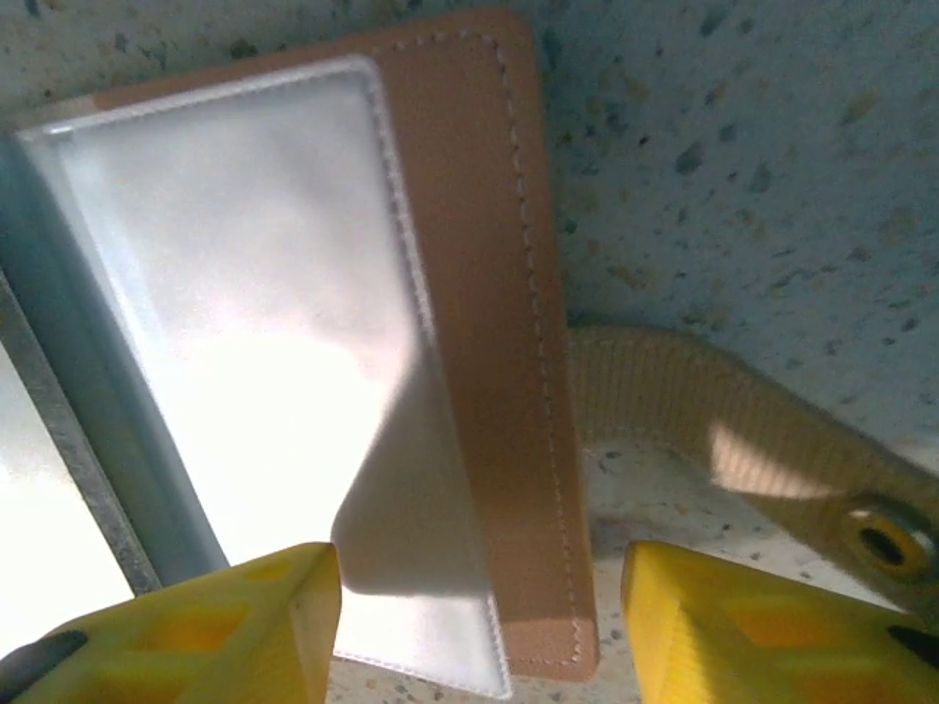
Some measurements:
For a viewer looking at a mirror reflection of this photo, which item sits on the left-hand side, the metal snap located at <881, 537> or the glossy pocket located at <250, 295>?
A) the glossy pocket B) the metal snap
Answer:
B) the metal snap
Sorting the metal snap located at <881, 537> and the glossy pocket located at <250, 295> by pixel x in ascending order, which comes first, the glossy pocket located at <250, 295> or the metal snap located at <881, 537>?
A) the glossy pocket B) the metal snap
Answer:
A) the glossy pocket
